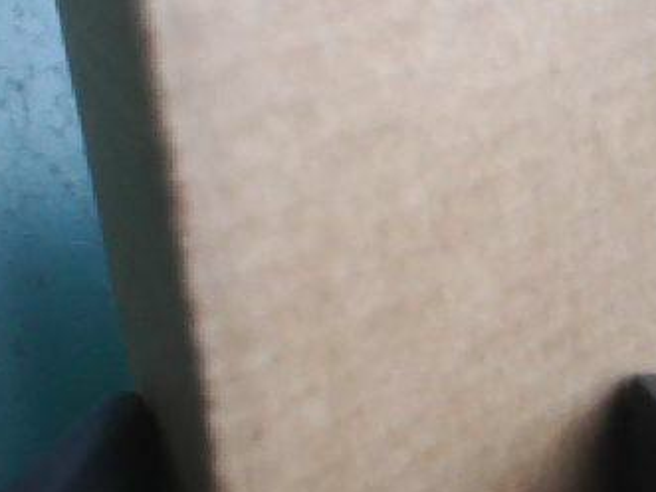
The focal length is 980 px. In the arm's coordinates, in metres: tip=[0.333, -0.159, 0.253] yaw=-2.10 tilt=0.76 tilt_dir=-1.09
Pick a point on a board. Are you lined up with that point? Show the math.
Board: at (448, 169)
Where the gripper would land if lowered vertically: (394, 456)
Error right in the image: about -0.010 m (measured parallel to the ground, though from here the point appears right of the landing spot)
Error up in the image: about 0.027 m
Image right, in the arm's axes = (cos(yaw), sin(yaw)) = (cos(-2.10), sin(-2.10)) = (-0.505, -0.863)
Image up, in the arm's axes = (-sin(yaw), cos(yaw)) = (0.863, -0.505)
Move = error right * image right + error up * image up = -0.010 * (-0.505, -0.863) + 0.027 * (0.863, -0.505) = (0.028, -0.005) m
New position = tip + move = (0.333, -0.159) + (0.028, -0.005) = (0.361, -0.164) m
Length of the move = sqrt(0.028^2 + (-0.005)^2) = 0.028 m
Lined up (within 0.02 m)? 0.028 >= 0.02, so no
